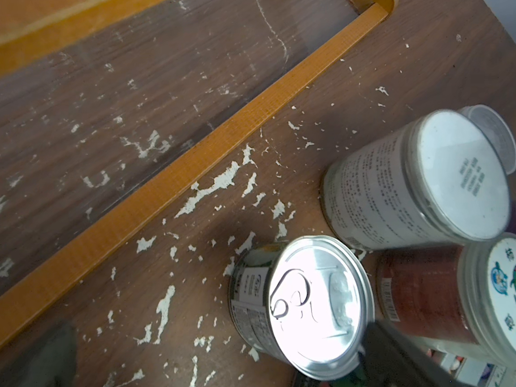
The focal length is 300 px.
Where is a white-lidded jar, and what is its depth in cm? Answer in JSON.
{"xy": [419, 189], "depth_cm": 19.0}
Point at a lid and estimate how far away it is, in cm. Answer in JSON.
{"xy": [321, 296], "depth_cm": 18.3}
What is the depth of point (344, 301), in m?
0.186
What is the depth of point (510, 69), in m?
0.459
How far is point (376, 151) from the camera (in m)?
0.227
